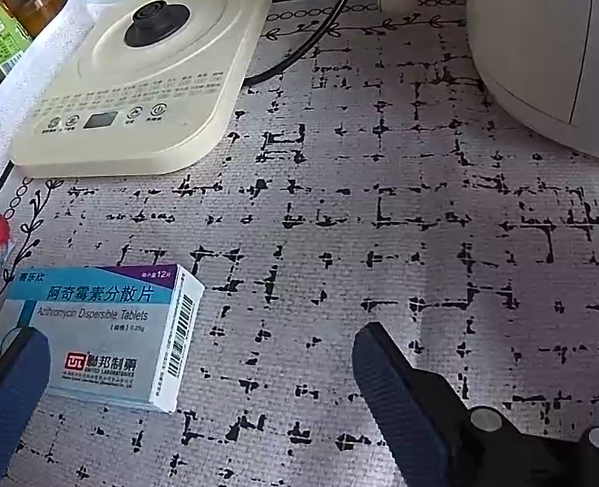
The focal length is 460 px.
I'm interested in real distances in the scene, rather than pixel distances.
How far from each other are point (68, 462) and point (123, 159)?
164mm

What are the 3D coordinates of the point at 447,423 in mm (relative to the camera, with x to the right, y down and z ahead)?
(31, 36, 84)

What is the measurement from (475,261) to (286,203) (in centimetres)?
9.8

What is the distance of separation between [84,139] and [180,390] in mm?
168

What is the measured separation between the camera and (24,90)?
0.33 meters

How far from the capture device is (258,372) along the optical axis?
187 mm

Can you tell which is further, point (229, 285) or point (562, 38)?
point (229, 285)

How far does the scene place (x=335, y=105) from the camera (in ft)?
0.86

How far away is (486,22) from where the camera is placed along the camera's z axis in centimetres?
19.8

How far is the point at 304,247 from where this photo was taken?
0.711 ft

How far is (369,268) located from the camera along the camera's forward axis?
203 mm

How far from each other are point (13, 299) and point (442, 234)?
217mm

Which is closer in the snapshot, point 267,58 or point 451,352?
point 451,352

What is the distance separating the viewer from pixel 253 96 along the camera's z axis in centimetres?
28.4

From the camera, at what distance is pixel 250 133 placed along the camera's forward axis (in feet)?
0.87

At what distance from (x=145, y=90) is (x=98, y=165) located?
0.205 ft

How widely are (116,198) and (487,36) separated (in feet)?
0.76

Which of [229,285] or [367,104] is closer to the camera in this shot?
[229,285]

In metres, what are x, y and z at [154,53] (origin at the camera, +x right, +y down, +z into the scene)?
(-0.100, -0.136, 0.294)

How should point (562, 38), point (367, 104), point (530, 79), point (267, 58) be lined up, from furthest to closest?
1. point (267, 58)
2. point (367, 104)
3. point (530, 79)
4. point (562, 38)

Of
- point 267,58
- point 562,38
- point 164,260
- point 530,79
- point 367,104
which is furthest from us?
point 267,58

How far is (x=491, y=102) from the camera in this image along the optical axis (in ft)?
0.79

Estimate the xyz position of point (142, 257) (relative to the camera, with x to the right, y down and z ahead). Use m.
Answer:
(-0.083, 0.008, 0.233)
